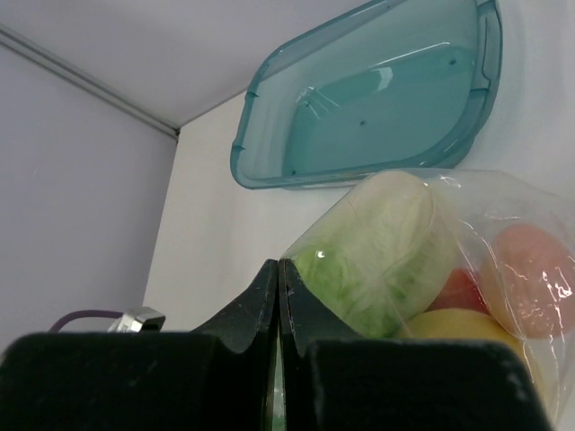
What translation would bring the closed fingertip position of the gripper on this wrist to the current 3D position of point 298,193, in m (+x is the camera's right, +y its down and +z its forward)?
(0.021, -0.059, 0.397)

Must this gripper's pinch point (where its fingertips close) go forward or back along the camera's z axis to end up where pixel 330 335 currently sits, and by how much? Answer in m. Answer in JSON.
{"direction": "back", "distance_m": 0.075}

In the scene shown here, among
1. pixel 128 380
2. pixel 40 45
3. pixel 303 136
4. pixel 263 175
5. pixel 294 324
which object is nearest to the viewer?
pixel 128 380

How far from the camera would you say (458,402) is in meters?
0.031

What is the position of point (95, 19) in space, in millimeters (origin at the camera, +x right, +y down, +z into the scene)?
(-349, -364, 634)

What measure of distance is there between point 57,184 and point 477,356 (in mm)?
855

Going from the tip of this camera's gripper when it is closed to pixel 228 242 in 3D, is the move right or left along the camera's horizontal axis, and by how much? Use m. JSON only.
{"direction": "left", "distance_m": 0.099}

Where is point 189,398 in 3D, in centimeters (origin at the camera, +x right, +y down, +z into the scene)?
(-0.9, 1.6, 3.0)

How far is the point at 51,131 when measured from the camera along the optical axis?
73.2cm

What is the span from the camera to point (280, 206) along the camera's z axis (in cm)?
56.4

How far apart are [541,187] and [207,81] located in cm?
66.1

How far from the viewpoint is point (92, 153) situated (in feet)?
2.589

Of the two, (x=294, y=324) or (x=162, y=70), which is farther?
(x=162, y=70)

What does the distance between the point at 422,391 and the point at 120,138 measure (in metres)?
0.939

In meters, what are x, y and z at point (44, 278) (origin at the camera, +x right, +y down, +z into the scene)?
(-0.475, 0.118, 0.681)

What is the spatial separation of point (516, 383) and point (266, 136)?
22.51 inches

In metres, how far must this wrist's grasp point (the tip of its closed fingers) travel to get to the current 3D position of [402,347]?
0.116

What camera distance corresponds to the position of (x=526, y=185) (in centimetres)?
34.1

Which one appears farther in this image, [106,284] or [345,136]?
[106,284]

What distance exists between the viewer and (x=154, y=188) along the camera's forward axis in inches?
35.32

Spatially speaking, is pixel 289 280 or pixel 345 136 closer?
pixel 289 280

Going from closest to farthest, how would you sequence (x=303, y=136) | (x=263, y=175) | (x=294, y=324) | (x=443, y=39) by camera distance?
(x=294, y=324) < (x=443, y=39) < (x=263, y=175) < (x=303, y=136)

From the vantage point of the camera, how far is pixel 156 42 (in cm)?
67.5

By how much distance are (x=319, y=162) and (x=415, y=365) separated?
0.518m

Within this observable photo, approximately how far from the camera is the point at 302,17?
1.950 feet

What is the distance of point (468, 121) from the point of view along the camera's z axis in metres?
0.319

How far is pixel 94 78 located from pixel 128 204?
29.2 cm
